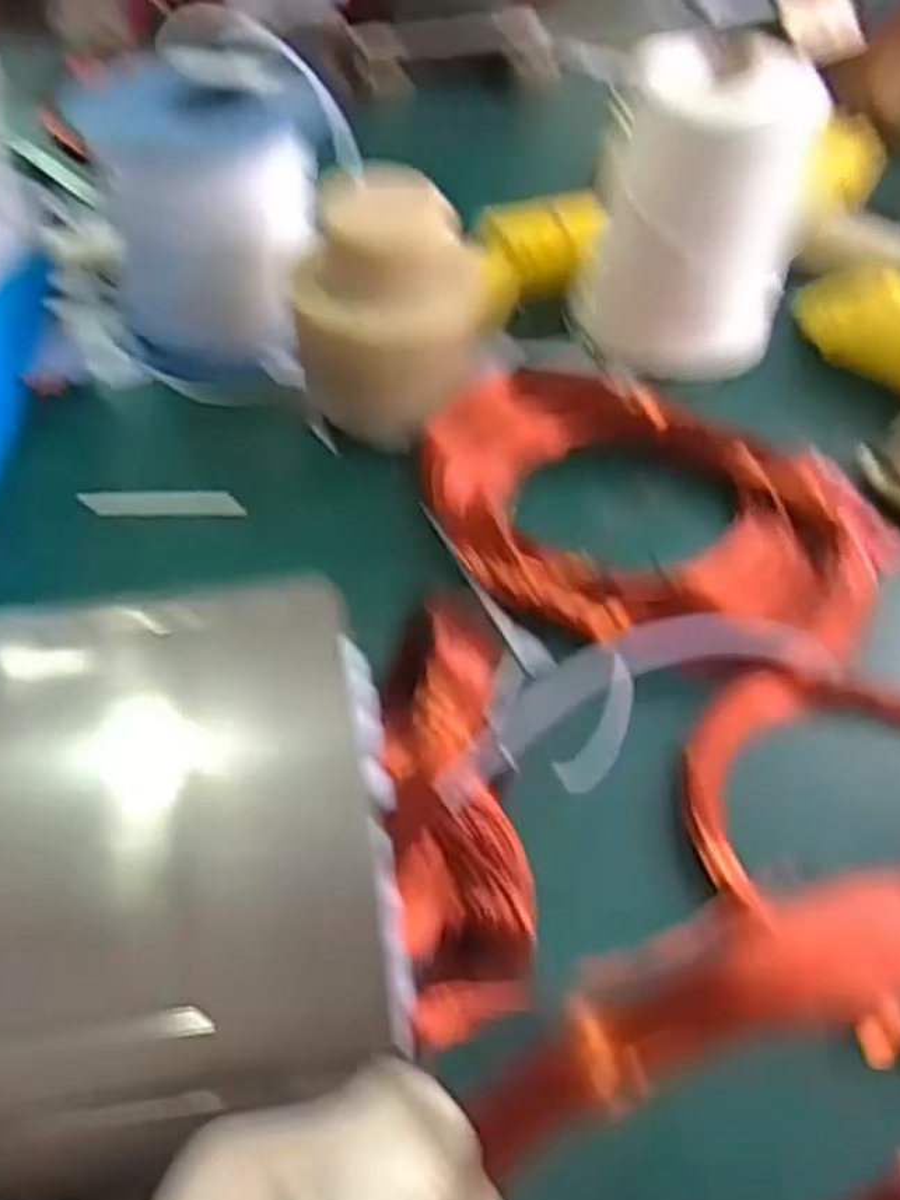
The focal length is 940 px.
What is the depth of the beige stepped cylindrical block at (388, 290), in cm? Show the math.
Endpoints: (388, 164), (388, 450)
Physical size ≈ 16.3 cm
Size in pixels = 450 - 164 = 286 px
Depth = focal length × physical size / size in pixels = 940 × 16.3 / 286 = 53.6 cm
